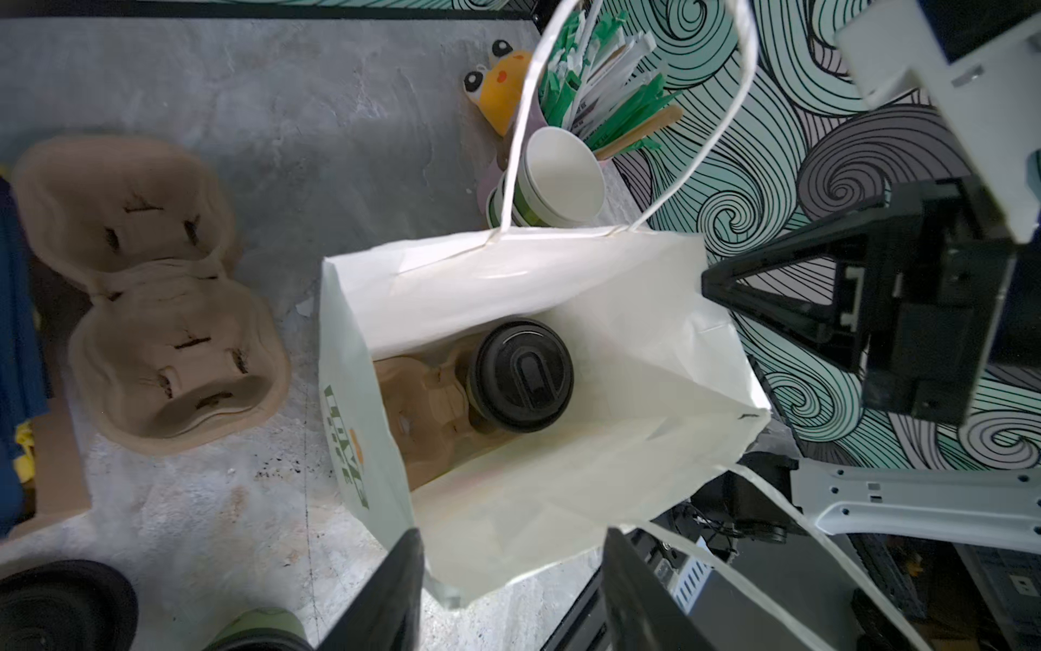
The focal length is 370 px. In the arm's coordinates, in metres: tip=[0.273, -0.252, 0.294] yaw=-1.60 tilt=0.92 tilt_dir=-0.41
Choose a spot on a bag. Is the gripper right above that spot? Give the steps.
Bag: pixel (507, 282)
Going straight down, the gripper lands at: (369, 502)
Gap right in the picture: about 0.042 m
Gap up in the picture: about 0.124 m
Picture right, in the arm's axes = (cos(yaw), sin(yaw)) = (cos(-1.60), sin(-1.60)) = (-0.029, -1.000)
Picture up, in the arm's axes = (-sin(yaw), cos(yaw)) = (1.000, -0.029)
Move = gap right * picture right + gap up * picture up = 0.042 * (-0.029, -1.000) + 0.124 * (1.000, -0.029) = (0.123, -0.046) m
Goal = tip + move = (0.273, -0.252) + (0.123, -0.046) = (0.396, -0.298) m
Length of the move = sqrt(0.123^2 + (-0.046)^2) = 0.131 m
Lined up (within 0.02 m)? 0.131 >= 0.02, so no
